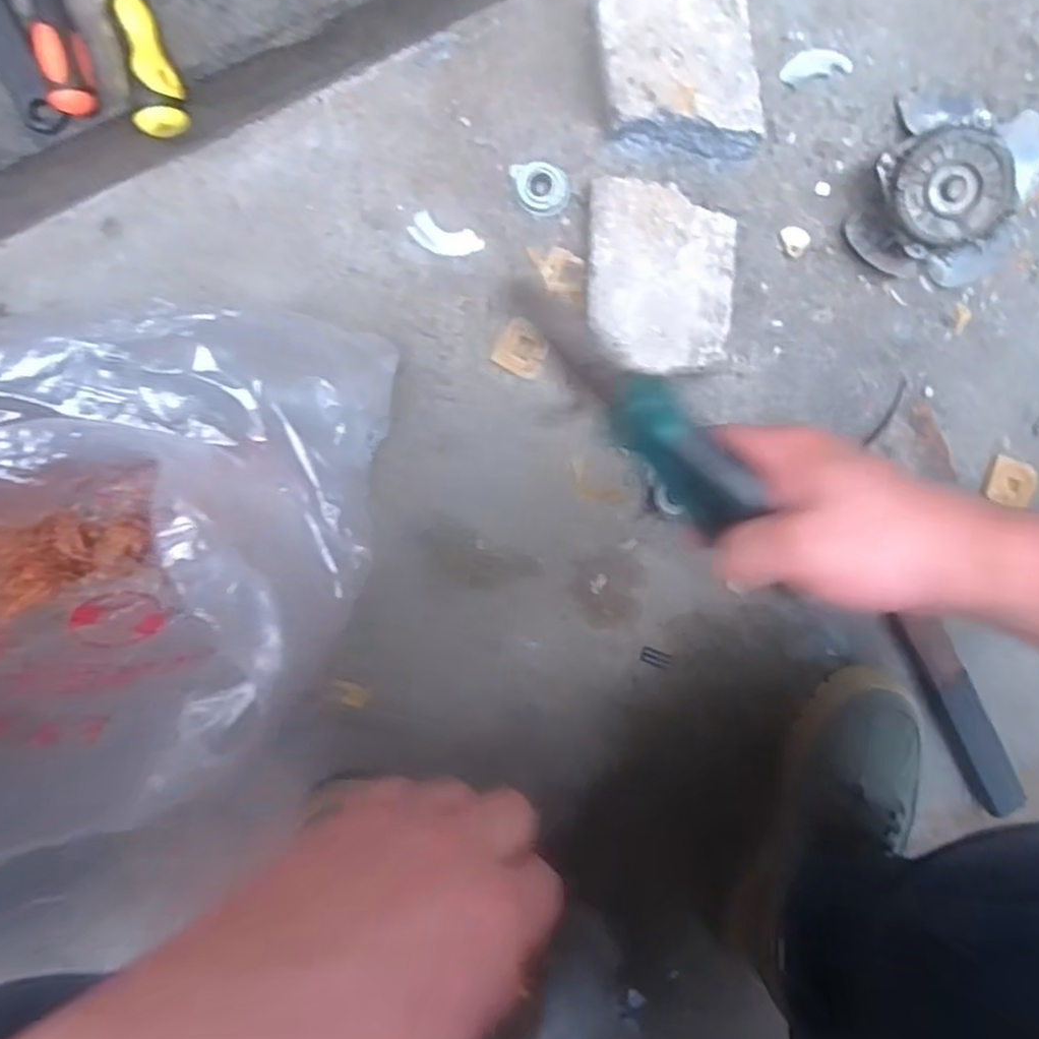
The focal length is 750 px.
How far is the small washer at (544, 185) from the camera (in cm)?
57.6
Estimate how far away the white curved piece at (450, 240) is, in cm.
57.4
